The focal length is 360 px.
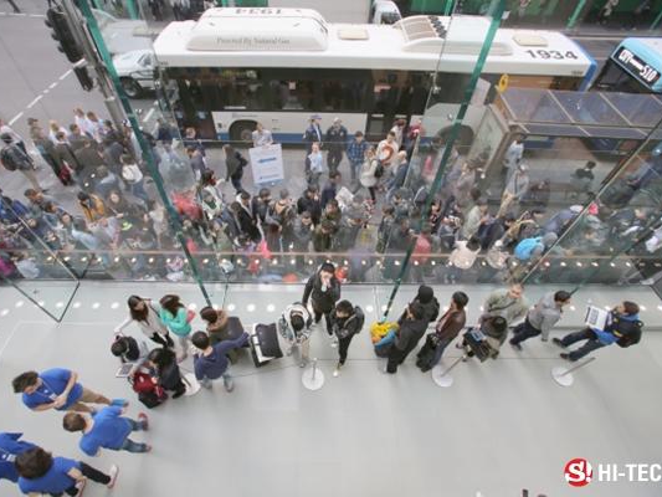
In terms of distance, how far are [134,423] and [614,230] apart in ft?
21.3

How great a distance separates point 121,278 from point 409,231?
4.12 meters

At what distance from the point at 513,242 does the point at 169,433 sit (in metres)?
5.26

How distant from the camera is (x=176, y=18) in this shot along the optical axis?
1384 centimetres

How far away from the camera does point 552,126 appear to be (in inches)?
281

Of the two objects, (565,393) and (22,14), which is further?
(22,14)

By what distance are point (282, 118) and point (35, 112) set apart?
7.35 m

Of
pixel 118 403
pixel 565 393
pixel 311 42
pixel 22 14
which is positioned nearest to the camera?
pixel 118 403

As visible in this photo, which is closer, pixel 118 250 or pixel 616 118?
pixel 118 250

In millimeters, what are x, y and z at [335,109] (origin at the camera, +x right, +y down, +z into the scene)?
(100, -3112, 8034)

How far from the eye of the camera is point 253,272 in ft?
16.2

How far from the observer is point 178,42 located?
712 cm

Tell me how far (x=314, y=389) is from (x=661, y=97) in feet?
30.1

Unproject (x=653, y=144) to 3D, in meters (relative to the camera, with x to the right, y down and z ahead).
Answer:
(4.15, -1.34, 4.78)

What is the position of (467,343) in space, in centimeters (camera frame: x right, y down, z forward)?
(155, 108, 415)

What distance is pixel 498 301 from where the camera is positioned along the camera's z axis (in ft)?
13.6

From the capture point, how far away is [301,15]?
7.21 meters

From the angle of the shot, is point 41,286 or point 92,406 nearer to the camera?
point 92,406

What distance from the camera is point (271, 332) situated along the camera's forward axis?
14.1ft

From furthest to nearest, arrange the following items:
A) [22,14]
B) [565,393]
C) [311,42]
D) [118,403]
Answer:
[22,14] > [311,42] > [565,393] > [118,403]

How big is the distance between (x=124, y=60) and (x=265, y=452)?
16.2 ft

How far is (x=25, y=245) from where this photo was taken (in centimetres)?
483

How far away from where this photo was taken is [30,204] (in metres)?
5.29
